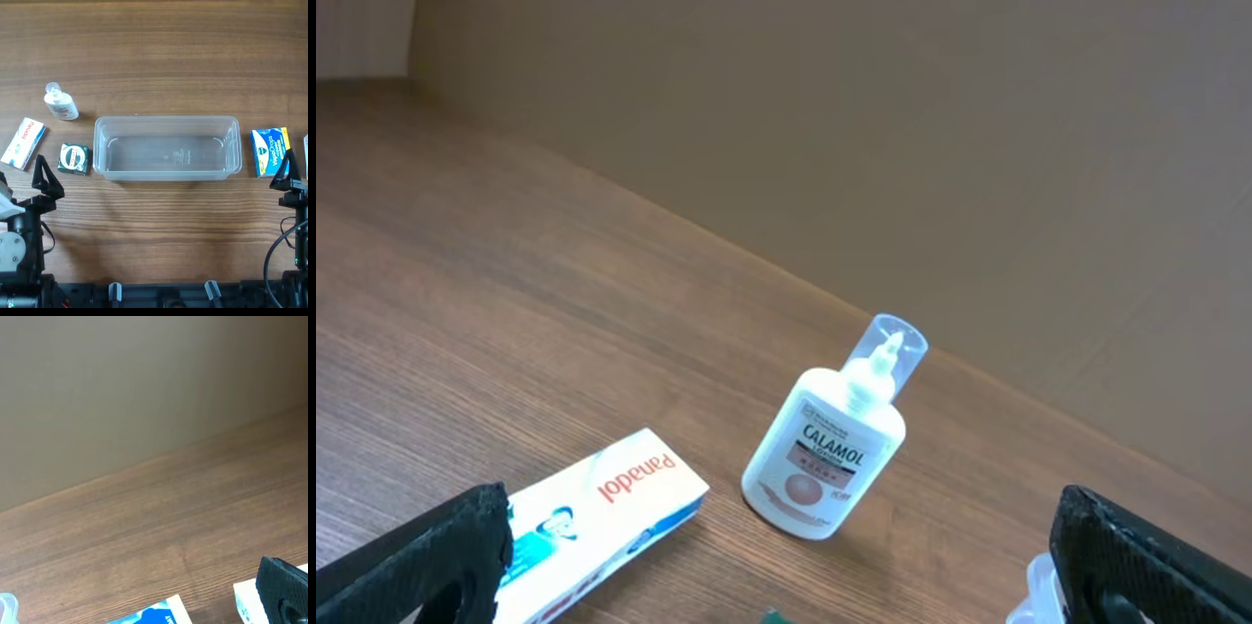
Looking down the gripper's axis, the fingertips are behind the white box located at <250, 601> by 9.4 cm.
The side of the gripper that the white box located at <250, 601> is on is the right.
